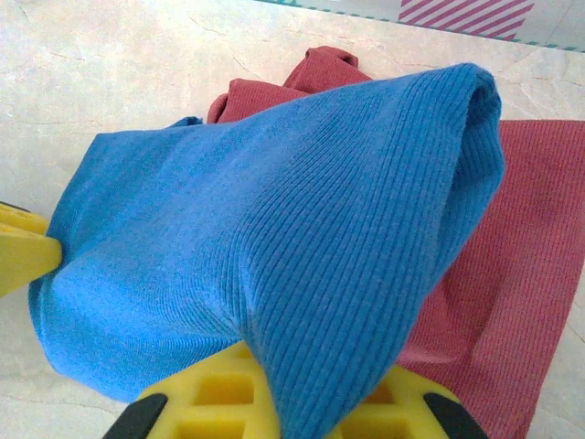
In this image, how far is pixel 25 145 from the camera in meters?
0.292

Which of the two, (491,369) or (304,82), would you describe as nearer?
(491,369)

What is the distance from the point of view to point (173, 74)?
29.2cm

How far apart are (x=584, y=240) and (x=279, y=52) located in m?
0.236

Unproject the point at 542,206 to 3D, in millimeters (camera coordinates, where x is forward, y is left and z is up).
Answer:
(151, -108, 6)

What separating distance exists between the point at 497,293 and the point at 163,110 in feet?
0.849

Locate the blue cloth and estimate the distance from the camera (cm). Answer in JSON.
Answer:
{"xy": [275, 209], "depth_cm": 7.9}

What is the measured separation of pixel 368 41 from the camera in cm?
27.6

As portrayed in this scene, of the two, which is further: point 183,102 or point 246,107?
point 183,102

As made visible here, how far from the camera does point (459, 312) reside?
157mm

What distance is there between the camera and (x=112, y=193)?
0.193 metres

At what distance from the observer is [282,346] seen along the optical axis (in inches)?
2.45

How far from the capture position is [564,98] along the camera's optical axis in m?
0.243

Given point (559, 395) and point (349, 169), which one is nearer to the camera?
point (349, 169)

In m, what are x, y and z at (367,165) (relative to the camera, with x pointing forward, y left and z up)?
(0.077, -0.017, 0.012)

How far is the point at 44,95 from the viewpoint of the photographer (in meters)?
0.304

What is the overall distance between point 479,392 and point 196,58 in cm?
29.5
